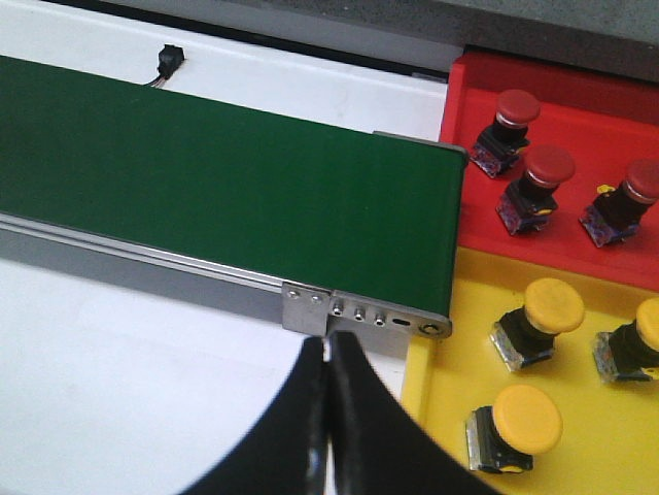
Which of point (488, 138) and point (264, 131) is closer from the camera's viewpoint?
point (264, 131)

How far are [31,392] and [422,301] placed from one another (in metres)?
0.273

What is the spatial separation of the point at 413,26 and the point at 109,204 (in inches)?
13.27

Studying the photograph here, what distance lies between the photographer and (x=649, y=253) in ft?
1.446

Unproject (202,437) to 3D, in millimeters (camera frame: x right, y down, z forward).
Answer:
(-82, 134, 339)

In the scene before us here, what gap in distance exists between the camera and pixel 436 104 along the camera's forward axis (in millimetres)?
538

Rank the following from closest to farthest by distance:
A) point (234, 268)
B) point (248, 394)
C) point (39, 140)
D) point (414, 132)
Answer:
1. point (234, 268)
2. point (248, 394)
3. point (39, 140)
4. point (414, 132)

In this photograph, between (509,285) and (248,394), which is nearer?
(248,394)

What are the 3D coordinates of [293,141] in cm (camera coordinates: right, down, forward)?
(-2.6, -7.4, 40.3)

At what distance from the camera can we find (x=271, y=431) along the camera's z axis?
75mm

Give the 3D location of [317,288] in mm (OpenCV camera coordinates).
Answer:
(-6, 34, 331)

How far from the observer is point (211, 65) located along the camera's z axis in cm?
55.6

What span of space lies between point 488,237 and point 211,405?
26.5 cm

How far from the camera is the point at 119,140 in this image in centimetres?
39.2

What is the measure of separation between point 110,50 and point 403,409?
0.589 m

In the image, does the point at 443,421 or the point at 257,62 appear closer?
the point at 443,421

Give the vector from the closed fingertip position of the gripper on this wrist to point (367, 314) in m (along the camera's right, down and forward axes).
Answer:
(0.024, 0.019, 0.215)

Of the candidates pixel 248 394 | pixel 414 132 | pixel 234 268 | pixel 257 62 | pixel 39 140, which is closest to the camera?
pixel 234 268

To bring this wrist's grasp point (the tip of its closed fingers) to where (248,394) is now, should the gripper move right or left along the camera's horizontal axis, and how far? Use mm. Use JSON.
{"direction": "left", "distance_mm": 58}

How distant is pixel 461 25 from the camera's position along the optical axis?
49.2cm

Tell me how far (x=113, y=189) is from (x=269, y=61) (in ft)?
0.889

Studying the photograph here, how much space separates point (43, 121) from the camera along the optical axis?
39.9cm

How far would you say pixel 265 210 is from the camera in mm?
363

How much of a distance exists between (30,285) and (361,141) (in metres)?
0.282

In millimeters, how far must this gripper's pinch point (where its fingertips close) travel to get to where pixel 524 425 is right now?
207

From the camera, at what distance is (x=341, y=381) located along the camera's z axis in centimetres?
9.1

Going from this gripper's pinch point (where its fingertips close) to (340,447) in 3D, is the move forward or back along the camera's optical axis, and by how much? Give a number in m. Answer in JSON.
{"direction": "back", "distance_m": 0.029}
